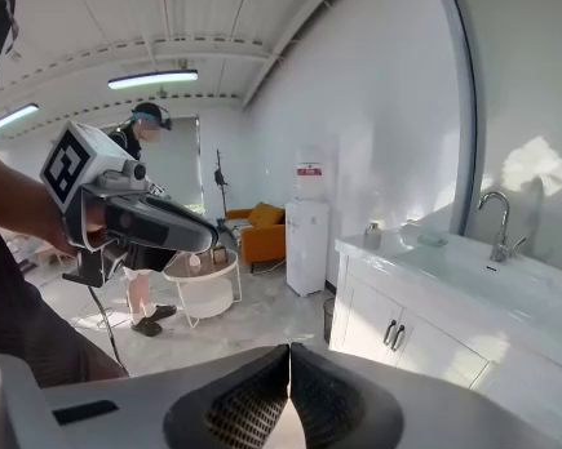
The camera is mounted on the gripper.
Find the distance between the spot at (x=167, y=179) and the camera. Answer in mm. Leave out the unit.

3235

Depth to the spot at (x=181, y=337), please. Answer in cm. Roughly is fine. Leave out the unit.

111

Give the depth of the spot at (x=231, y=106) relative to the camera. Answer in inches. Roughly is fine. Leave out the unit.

130

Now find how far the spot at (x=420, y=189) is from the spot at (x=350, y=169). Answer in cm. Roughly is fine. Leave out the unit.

53

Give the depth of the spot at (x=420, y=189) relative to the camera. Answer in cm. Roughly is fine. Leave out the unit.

84

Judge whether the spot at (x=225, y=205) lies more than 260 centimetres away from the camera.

Yes.

